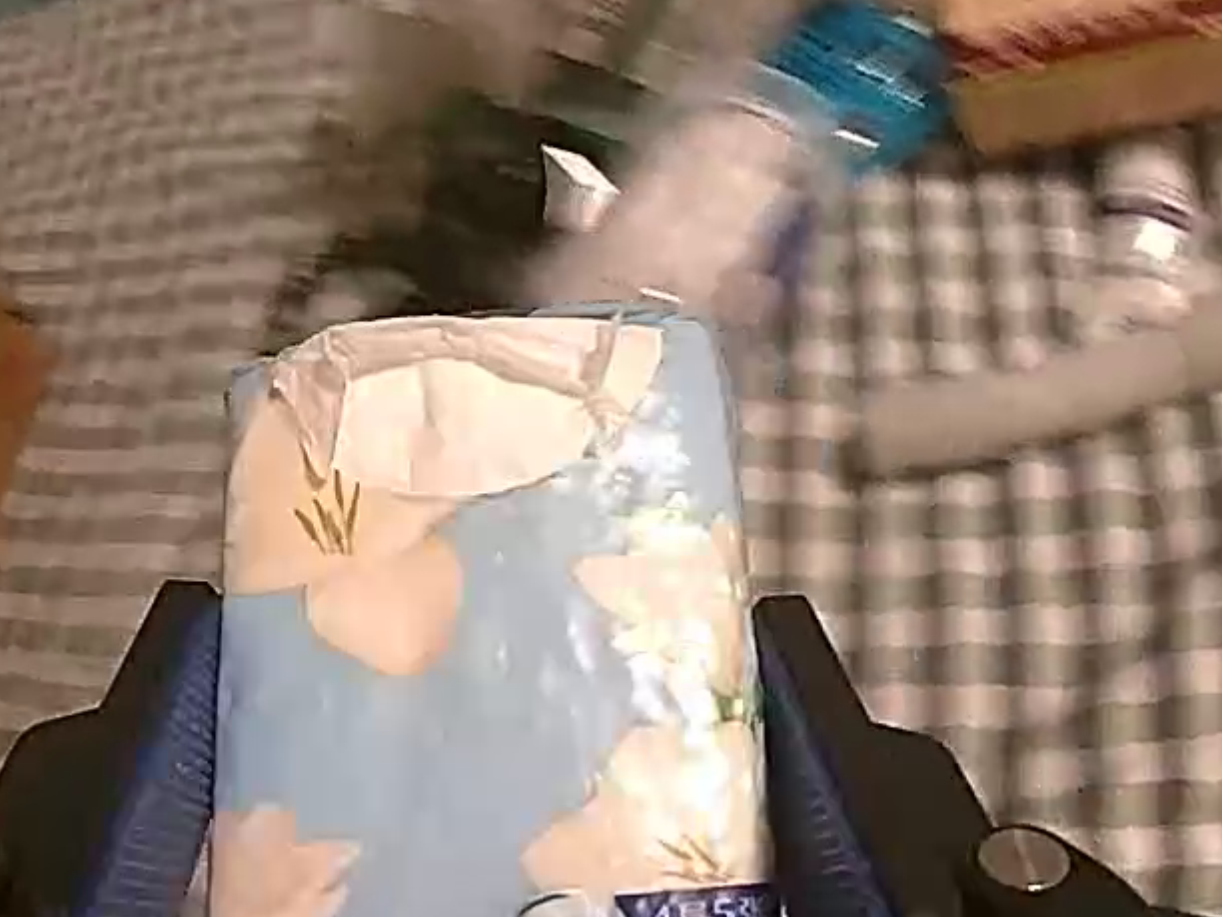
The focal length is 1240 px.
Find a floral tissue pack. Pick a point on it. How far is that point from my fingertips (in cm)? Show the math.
Where the fingertips would meet: pixel (495, 637), depth ≈ 12.9 cm
Floral tissue pack: pixel (492, 864), depth ≈ 9.0 cm
Ahead = object depth − fingertip depth = 9.0 − 12.9 = -3.9 cm
Right of the fingertips ≈ -0.1 cm
Down from the fingertips ≈ 0.8 cm
Straight-line distance = √(ahead² + right² + down²) = √((-3.9)² + (-0.1)² + 0.8²) = 4.0 cm
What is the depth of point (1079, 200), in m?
0.327
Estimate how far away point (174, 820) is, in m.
0.089
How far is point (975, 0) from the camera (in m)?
0.344
